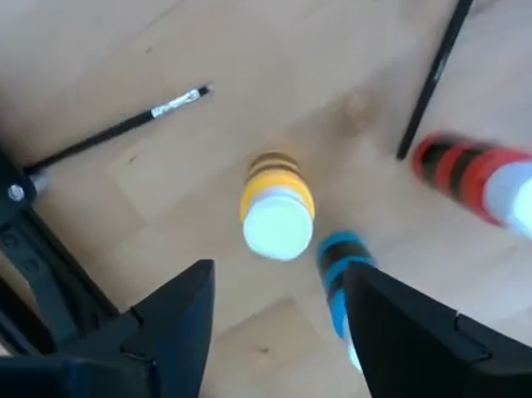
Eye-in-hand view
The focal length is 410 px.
Q1. If we only count the gripper's forward direction, how far is the yellow bottle located at (x=276, y=212) from the fingertips in cm?
A1. approximately 5.2 centimeters

